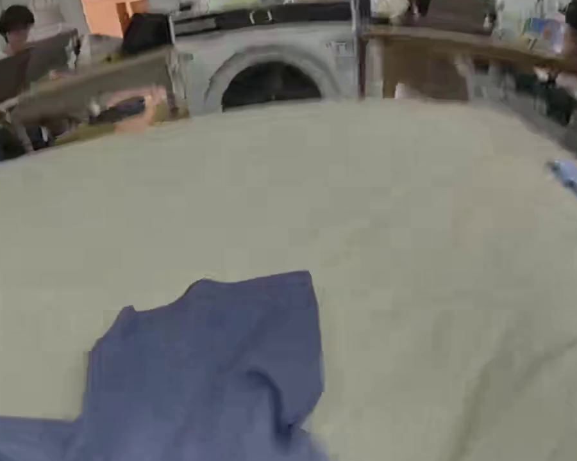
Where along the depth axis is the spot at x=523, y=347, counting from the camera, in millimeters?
228 millimeters.

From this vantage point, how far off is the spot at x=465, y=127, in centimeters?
66 centimeters.

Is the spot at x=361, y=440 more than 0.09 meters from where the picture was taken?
Yes.

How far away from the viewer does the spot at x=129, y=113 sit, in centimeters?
173 centimeters.

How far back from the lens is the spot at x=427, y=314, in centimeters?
26 centimeters.

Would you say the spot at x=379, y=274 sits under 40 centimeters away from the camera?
Yes.

